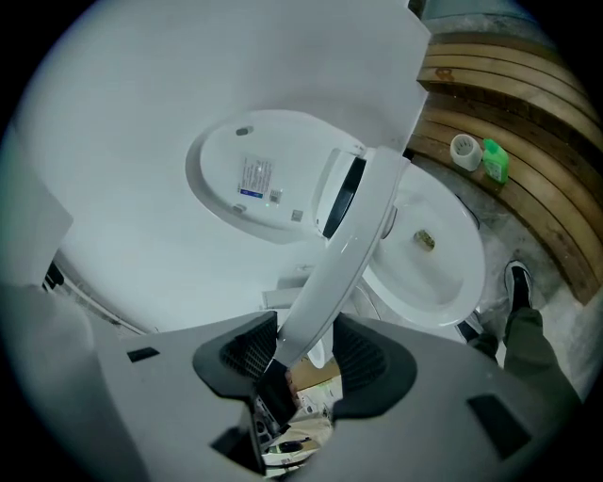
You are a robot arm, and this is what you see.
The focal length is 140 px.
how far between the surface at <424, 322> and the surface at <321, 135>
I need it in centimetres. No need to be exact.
Just about 61 centimetres.

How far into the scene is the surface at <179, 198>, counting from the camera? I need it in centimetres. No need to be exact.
The depth is 47 centimetres.

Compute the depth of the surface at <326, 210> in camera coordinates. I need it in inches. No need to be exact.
Maybe 21 inches.

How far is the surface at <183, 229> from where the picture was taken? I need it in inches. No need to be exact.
22 inches from the camera.

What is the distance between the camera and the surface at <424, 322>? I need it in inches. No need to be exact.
Its depth is about 11 inches.

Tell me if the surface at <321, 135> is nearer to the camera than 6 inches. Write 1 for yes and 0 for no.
0

